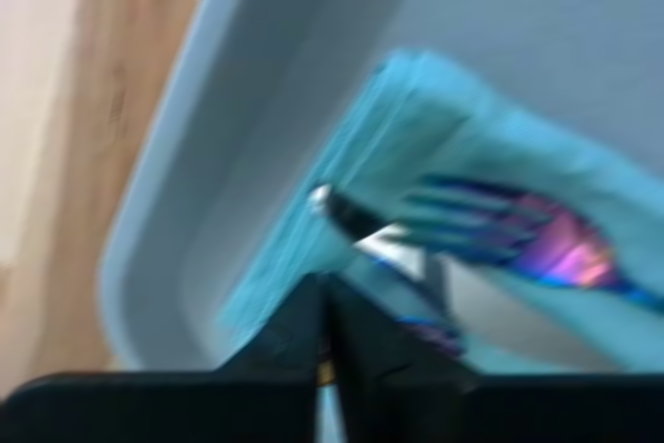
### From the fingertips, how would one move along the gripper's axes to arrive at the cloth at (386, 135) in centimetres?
Right 1.3 centimetres, up 4.3 centimetres and forward 0.1 centimetres.

